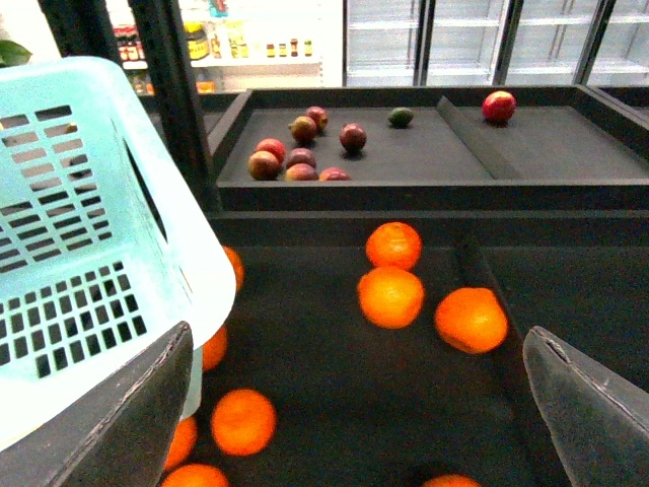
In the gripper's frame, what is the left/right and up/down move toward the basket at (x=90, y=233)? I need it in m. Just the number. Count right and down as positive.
[-0.251, 0.125]
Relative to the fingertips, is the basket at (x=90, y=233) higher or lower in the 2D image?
higher
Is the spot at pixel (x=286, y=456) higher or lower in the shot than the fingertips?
lower
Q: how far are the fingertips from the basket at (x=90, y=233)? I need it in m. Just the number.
0.404
